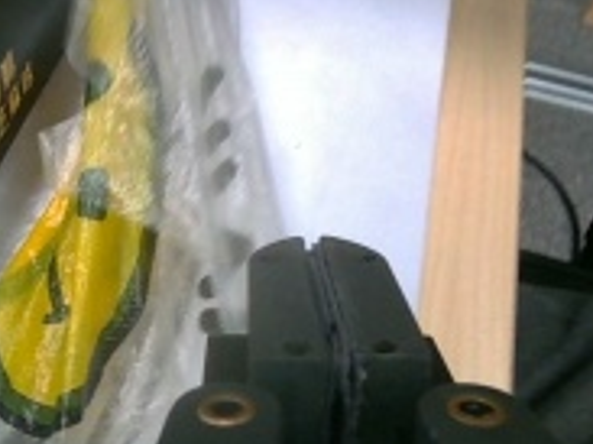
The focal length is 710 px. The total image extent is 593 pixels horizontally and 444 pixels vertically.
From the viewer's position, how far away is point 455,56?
25.3cm

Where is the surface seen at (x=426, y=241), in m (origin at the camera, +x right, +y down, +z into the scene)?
(0.037, 0.006, 0.207)

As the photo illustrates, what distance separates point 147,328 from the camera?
0.16 metres

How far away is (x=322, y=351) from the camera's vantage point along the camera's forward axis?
8.0cm

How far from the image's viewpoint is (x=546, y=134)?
1.24 meters

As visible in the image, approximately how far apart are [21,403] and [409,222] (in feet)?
0.39

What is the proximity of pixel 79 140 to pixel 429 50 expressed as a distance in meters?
0.13

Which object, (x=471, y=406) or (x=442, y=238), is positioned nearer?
(x=471, y=406)

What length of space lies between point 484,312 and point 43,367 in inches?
4.87

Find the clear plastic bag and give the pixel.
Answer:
(43, 432)

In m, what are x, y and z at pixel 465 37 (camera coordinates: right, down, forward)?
(0.060, -0.066, 0.260)

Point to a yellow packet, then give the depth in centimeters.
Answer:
(76, 254), 15.1 centimeters

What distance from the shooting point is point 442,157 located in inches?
8.93

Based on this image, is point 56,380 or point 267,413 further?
point 56,380

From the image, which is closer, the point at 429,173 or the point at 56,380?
the point at 56,380

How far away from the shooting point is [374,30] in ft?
0.81

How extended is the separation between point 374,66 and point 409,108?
0.02m

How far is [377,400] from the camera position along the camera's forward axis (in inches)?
3.06

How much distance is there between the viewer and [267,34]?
0.23m
